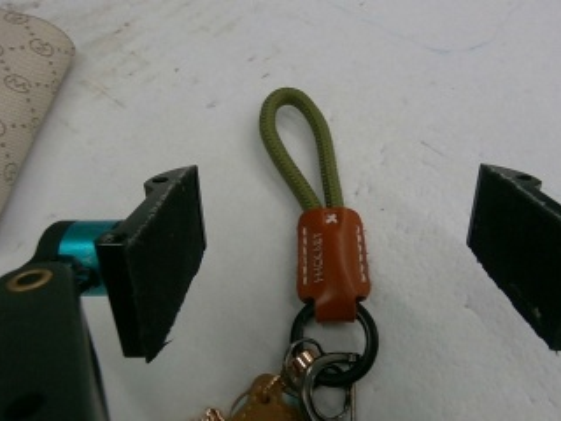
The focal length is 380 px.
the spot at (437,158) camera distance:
16.5 centimetres
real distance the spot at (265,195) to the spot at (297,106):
4.9 centimetres
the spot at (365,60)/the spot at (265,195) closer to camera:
the spot at (265,195)
